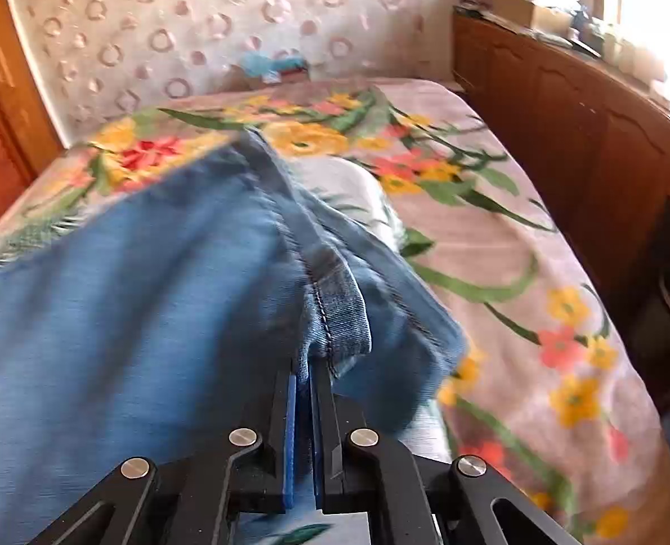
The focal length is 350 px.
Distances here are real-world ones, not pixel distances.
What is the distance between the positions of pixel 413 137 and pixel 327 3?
1.19 meters

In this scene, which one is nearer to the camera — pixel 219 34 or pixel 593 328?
pixel 593 328

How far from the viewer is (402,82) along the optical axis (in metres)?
1.21

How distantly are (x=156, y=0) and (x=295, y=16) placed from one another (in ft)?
2.48

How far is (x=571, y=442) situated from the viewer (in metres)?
0.34

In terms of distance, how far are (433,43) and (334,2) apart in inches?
22.80

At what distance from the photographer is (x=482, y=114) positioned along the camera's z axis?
1.47 meters

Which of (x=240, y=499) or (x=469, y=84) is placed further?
(x=469, y=84)

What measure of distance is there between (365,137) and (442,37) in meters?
1.27

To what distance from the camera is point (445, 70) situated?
170.0 centimetres

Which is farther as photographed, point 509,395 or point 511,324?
point 511,324

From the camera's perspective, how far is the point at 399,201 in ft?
2.25

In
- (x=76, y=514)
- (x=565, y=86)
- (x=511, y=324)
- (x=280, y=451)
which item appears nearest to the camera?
(x=76, y=514)

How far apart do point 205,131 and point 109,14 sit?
1.25m

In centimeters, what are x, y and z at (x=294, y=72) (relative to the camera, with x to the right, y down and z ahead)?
(-17.9, -101.2, 155.8)

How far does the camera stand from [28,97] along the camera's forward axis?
48.79 inches

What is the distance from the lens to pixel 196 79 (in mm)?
1637

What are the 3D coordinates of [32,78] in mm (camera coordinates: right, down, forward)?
(-1716, -1184, 1227)

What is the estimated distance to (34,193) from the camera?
813 millimetres

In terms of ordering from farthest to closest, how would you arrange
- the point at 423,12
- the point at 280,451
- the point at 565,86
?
the point at 423,12 → the point at 565,86 → the point at 280,451

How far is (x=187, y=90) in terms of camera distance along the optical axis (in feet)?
5.47

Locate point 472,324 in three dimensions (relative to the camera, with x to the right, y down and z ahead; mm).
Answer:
(200, 73, 476)

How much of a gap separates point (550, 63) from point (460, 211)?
0.83m
